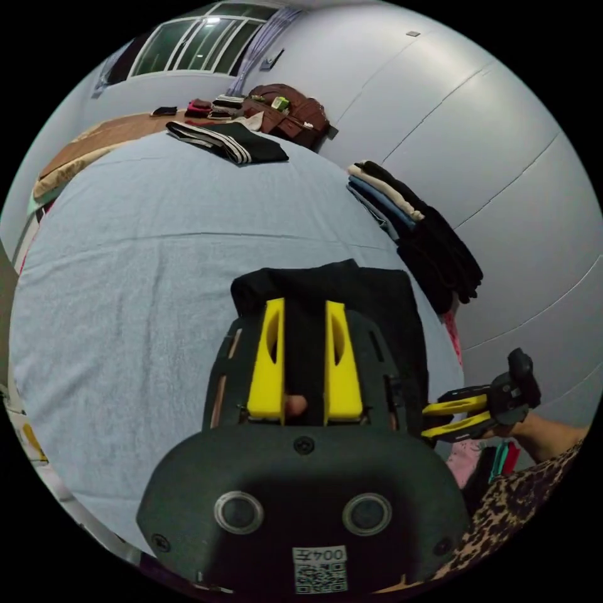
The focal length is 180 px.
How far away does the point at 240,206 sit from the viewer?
0.264 meters

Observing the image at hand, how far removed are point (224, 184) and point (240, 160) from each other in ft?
0.401

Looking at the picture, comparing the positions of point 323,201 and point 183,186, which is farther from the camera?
point 323,201

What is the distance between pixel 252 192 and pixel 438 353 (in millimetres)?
599

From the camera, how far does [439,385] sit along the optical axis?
1.121 feet

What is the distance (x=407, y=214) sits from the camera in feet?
1.528

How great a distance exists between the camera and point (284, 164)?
1.408ft

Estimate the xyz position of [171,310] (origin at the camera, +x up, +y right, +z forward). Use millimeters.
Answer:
(-2, -137, 152)

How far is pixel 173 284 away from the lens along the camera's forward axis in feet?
0.533

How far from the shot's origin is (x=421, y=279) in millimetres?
492

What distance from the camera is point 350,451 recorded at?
1.70 inches

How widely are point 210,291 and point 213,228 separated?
105mm

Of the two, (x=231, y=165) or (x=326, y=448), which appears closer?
(x=326, y=448)

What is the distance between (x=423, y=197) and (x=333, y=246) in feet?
2.483

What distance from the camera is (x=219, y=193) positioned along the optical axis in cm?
25.4

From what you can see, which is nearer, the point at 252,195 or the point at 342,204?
the point at 252,195

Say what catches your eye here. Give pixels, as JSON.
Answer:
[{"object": "pale blue bed sheet", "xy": [145, 251]}, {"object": "striped garment", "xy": [226, 138]}]

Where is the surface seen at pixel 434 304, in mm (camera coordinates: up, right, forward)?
(11, 422, 484)
